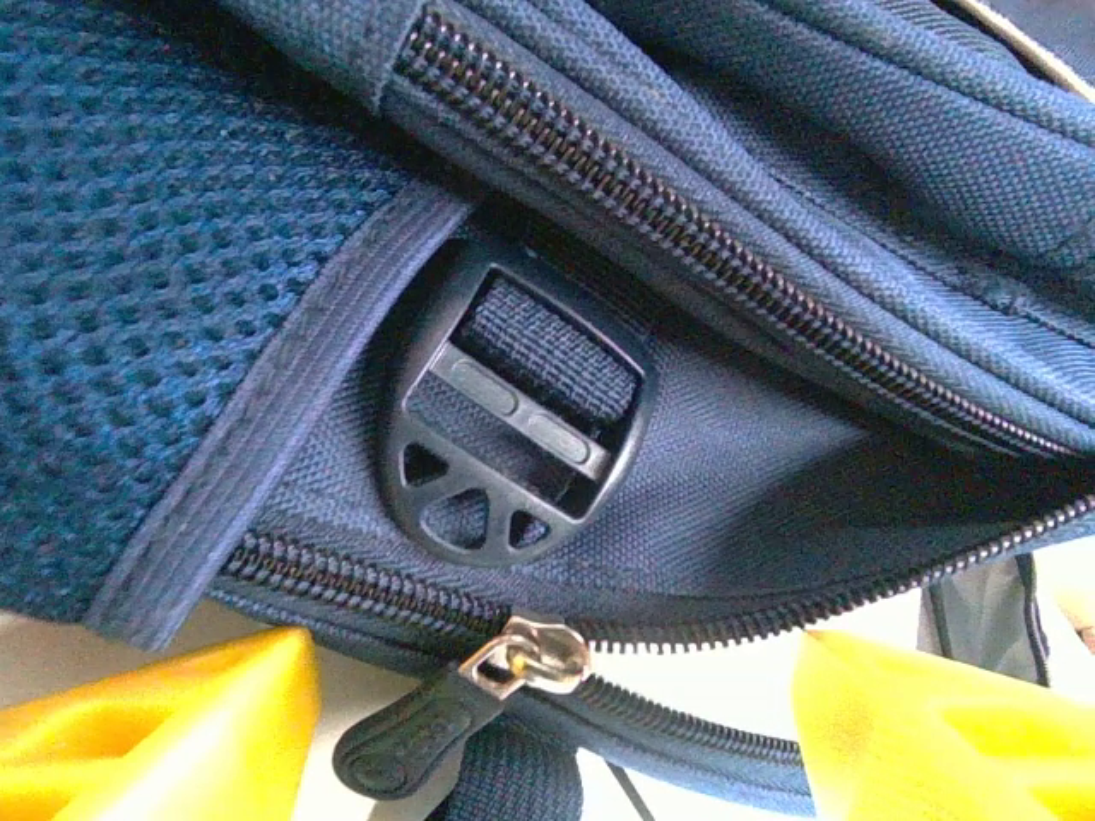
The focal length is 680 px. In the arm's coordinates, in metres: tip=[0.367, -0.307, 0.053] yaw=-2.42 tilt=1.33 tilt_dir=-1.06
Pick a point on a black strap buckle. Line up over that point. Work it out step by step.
Black strap buckle: pixel (514, 445)
Going straight down, the gripper lands at: (554, 660)
Error right in the image: about -0.020 m
Error up in the image: about 0.018 m
Image right, in the arm's axes = (cos(yaw), sin(yaw)) = (cos(-2.42), sin(-2.42)) = (-0.751, -0.661)
Image up, in the arm's axes = (-sin(yaw), cos(yaw)) = (0.661, -0.751)
Move = error right * image right + error up * image up = -0.020 * (-0.751, -0.661) + 0.018 * (0.661, -0.751) = (0.027, 0.000) m
New position = tip + move = (0.367, -0.307) + (0.027, 0.000) = (0.394, -0.307) m
Distance to move = sqrt(0.027^2 + 0.000^2) = 0.027 m
Lined up before the move (within 0.02 m)? 0.027 >= 0.02, so no
